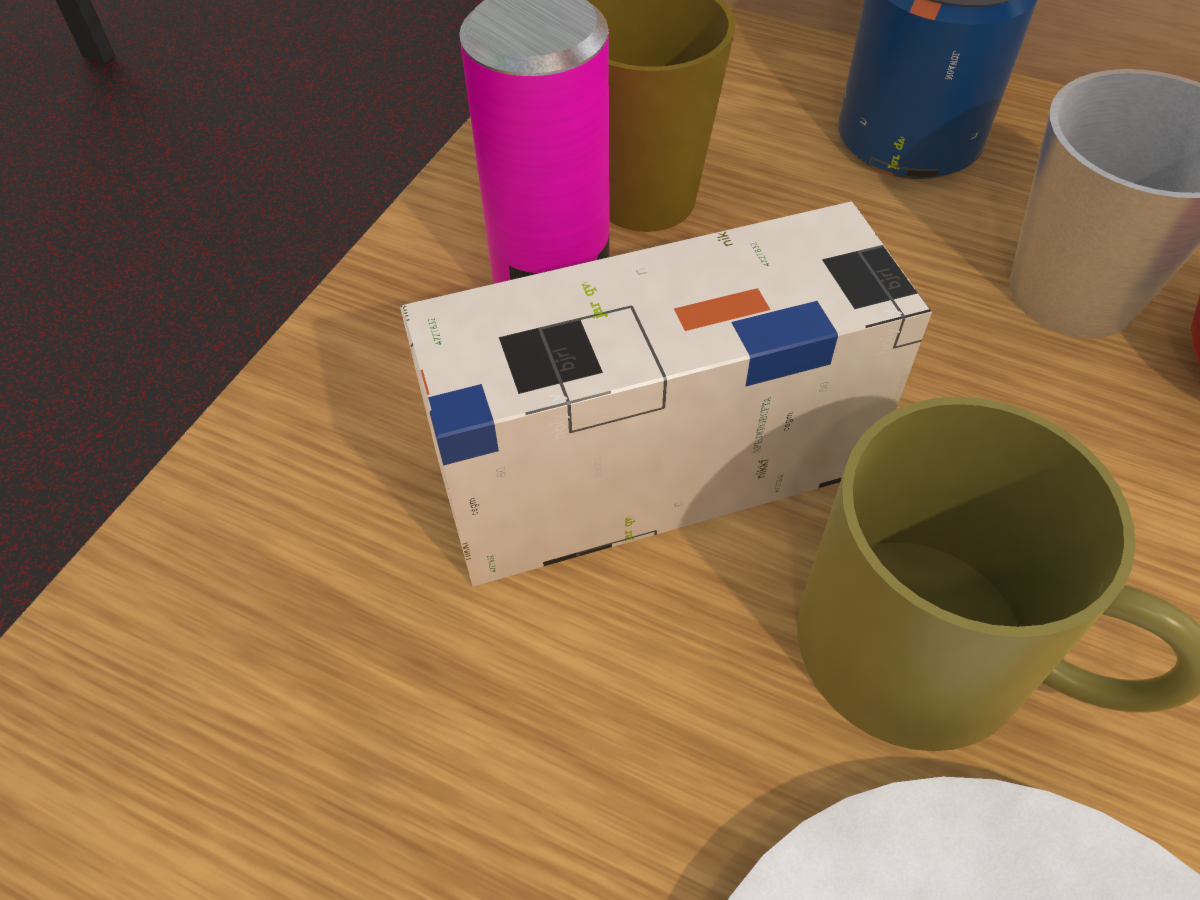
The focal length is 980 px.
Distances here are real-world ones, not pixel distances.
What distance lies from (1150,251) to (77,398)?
61.81 inches

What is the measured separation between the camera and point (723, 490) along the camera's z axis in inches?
14.45

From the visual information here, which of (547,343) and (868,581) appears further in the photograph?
(547,343)

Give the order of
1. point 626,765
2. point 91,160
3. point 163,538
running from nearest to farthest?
point 626,765 → point 163,538 → point 91,160

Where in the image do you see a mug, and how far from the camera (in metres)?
(980,554), 0.356 metres

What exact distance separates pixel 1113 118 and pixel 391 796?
0.394m

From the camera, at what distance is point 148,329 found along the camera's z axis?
1.645m

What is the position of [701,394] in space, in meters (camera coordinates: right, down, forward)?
(0.032, -0.018, 0.315)

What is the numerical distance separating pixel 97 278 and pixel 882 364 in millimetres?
1714

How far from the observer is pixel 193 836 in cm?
31.4

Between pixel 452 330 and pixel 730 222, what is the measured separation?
21.4 cm

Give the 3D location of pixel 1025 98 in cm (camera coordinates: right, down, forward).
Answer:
(23.3, -19.3, 54.0)

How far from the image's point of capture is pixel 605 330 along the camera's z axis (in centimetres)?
31.5

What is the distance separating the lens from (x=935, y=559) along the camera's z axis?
36.6 cm

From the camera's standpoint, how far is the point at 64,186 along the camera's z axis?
186.7 centimetres

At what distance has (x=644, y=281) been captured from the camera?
12.91 inches

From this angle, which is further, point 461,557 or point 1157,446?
point 1157,446

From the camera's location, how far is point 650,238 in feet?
1.565
